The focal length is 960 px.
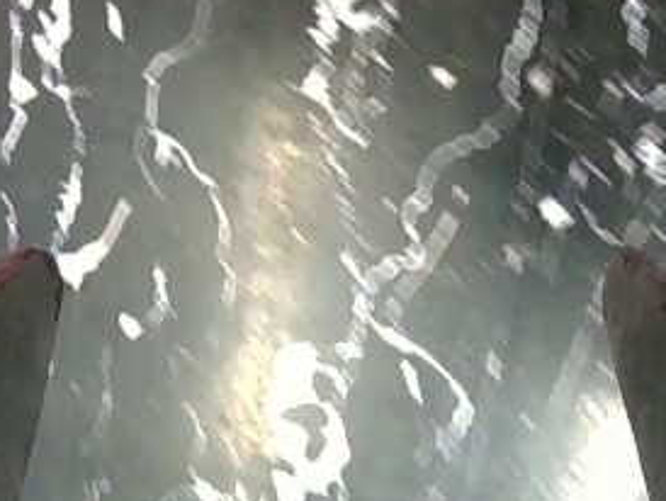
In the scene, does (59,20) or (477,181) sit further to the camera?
(59,20)

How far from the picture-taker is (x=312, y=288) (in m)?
0.286

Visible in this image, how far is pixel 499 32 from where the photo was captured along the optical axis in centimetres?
25.7

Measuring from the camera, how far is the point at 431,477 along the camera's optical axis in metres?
0.288

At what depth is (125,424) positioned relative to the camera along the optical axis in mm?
313

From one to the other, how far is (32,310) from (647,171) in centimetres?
17.5

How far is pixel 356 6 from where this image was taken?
10.48 inches

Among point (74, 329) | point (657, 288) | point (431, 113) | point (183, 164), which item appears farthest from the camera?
point (74, 329)

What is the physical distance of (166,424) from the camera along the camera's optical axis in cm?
30.8

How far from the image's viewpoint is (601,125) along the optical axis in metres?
0.255

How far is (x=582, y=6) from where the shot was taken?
250 mm

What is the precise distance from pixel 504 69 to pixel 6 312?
0.169m

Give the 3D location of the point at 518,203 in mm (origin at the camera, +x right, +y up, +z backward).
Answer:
(52, 14, -265)

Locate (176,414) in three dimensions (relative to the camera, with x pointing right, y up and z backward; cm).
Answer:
(-4.9, -5.1, -30.7)

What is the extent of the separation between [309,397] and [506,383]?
59 mm

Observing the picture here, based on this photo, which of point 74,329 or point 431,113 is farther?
point 74,329

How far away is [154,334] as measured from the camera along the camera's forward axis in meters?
0.304

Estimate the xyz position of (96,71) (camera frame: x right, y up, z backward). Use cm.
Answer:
(-7.3, 5.5, -29.2)

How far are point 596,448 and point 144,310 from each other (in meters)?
0.141

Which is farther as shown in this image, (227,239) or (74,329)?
(74,329)

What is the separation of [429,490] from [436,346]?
44 mm

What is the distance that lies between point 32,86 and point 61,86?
1.0 cm

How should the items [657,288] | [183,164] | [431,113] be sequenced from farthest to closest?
1. [183,164]
2. [431,113]
3. [657,288]
